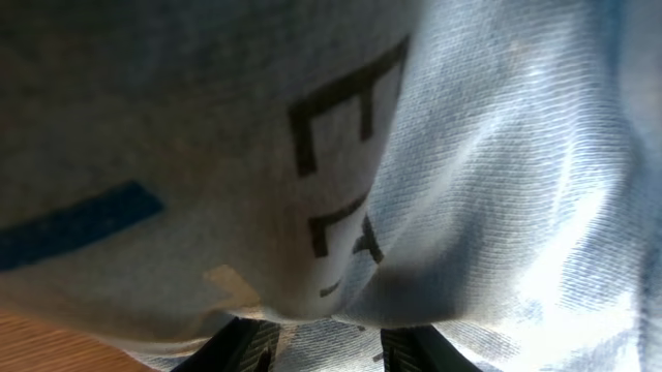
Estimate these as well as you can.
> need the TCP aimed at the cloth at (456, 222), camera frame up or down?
Up.
